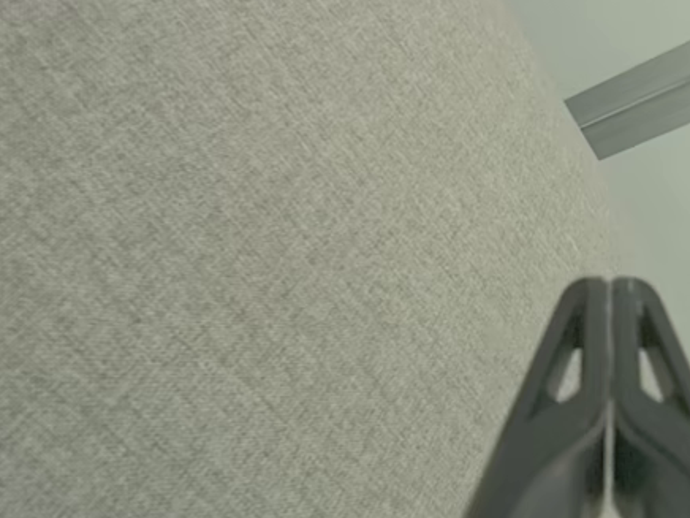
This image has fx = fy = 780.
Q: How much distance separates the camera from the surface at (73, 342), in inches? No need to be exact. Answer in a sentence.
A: From the viewpoint of this photo, the surface at (73, 342) is 7 inches away.
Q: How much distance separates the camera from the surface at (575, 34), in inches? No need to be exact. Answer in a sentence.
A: From the viewpoint of this photo, the surface at (575, 34) is 27 inches away.
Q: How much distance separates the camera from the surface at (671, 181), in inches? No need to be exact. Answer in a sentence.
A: From the viewpoint of this photo, the surface at (671, 181) is 28 inches away.
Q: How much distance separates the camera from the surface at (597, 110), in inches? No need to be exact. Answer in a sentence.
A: From the viewpoint of this photo, the surface at (597, 110) is 28 inches away.
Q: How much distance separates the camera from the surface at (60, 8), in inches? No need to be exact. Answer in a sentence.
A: From the viewpoint of this photo, the surface at (60, 8) is 8 inches away.
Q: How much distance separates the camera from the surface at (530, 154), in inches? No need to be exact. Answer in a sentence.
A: From the viewpoint of this photo, the surface at (530, 154) is 13 inches away.
